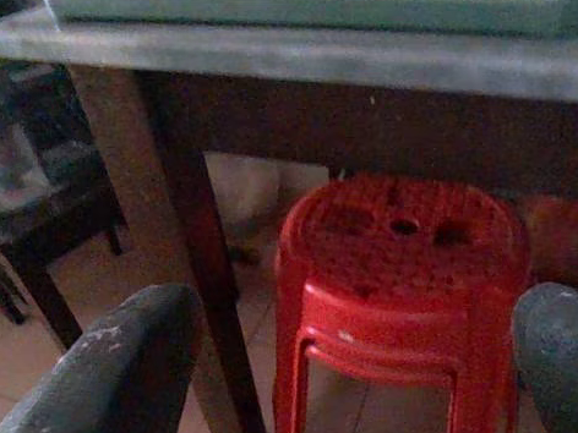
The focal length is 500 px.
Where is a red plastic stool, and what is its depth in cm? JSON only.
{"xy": [403, 273], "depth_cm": 51.5}
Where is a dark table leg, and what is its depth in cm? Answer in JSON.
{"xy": [163, 192], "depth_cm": 43.2}
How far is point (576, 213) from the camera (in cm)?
83.0
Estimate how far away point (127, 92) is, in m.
0.361
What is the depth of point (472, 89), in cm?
26.6
